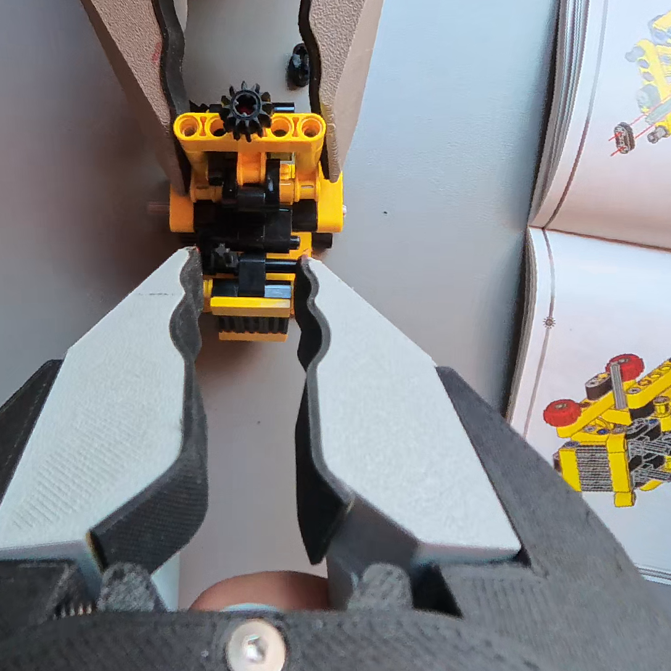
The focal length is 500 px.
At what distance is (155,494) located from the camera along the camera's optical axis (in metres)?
0.07

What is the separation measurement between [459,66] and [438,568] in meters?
0.19

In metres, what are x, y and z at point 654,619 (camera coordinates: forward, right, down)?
(0.065, 0.035, 0.032)

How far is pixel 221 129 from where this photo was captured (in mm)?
127

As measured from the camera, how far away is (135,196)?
181mm

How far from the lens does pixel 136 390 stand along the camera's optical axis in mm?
83

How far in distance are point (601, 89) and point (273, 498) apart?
18.6 centimetres

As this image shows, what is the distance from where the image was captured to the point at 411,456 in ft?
0.26

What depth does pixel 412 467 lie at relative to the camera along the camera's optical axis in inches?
3.10

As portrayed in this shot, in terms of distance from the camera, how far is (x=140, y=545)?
65 millimetres

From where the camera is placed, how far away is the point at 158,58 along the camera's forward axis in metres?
0.12

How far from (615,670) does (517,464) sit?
27 mm

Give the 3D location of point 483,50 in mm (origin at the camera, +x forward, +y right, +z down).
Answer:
(201, 55, -112)

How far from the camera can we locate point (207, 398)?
18.3 centimetres

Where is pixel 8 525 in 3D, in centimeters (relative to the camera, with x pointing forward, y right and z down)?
(6.0, -4.3, 2.5)
